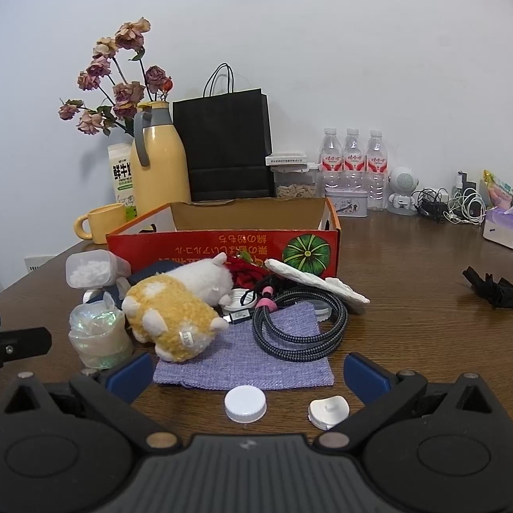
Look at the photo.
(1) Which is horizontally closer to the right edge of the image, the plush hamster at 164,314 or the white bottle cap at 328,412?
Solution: The white bottle cap.
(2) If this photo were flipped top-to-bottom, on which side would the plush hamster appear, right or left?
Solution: Left.
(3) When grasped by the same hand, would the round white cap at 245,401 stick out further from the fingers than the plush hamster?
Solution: No.
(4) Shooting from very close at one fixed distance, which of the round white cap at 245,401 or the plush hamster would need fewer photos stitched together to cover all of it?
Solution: The round white cap.
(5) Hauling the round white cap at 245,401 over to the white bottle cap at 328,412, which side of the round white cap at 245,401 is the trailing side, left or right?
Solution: Left.
